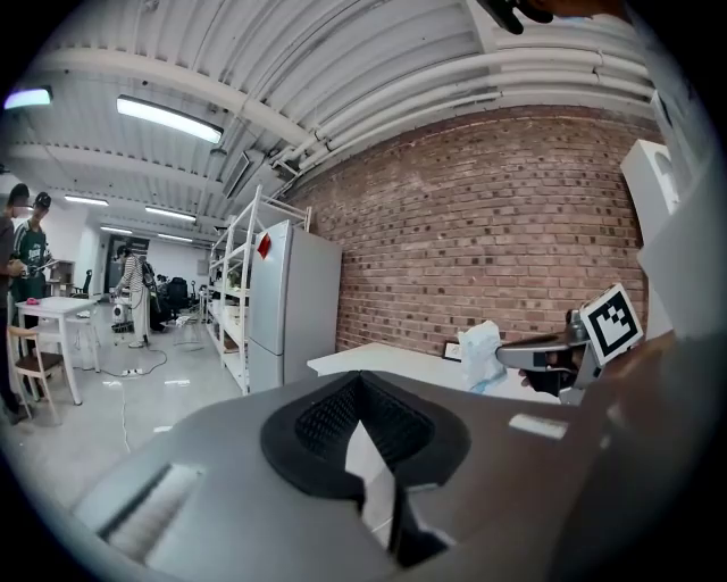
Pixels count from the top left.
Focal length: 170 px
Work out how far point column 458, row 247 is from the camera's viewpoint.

37.2 in

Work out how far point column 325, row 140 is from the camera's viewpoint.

54.2 in

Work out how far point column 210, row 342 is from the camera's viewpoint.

95.3 in

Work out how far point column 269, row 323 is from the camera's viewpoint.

39.5 in

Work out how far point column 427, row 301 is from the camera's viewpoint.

40.9 in

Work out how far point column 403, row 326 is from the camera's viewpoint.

44.1 in

